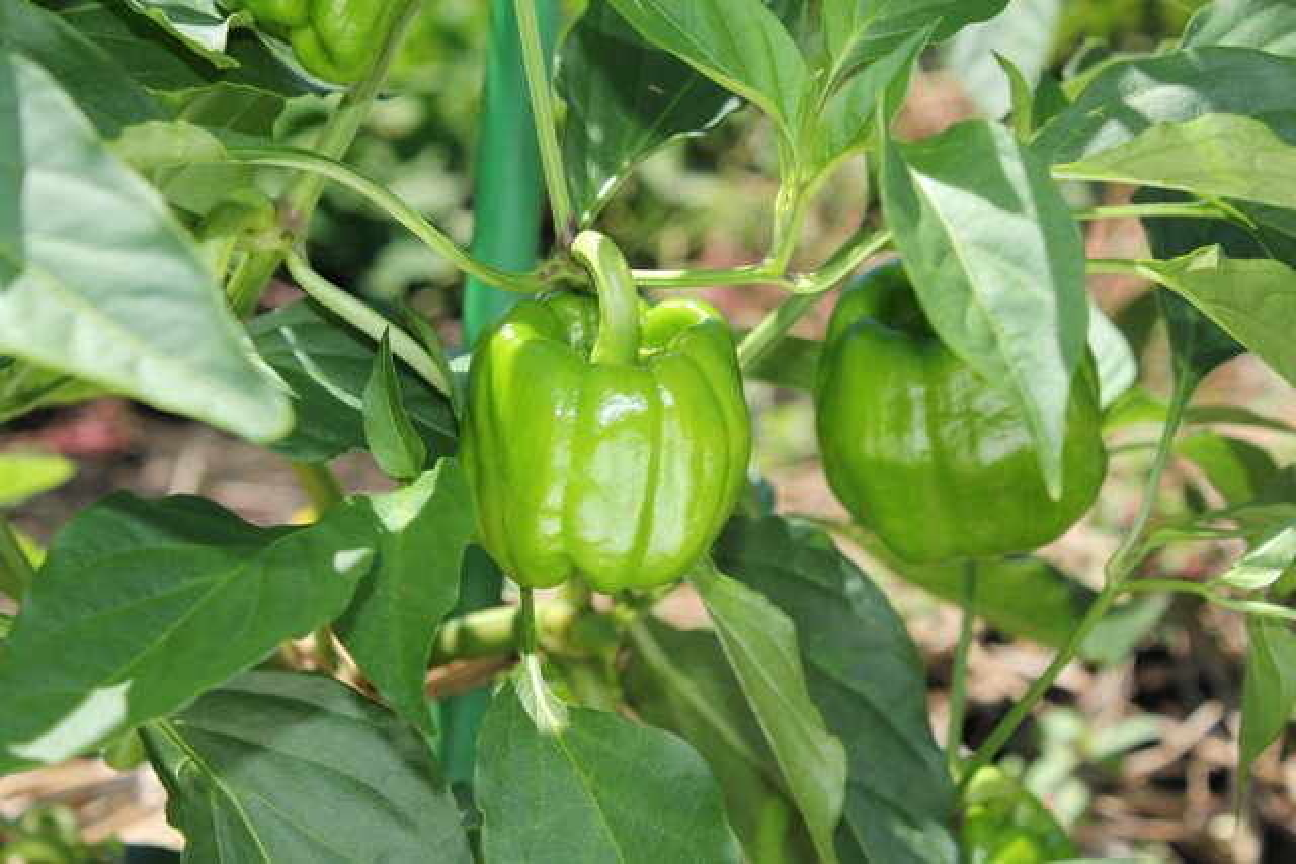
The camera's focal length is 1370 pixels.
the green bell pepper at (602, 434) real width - 3.4 inches.
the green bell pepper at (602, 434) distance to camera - 15.9 inches.
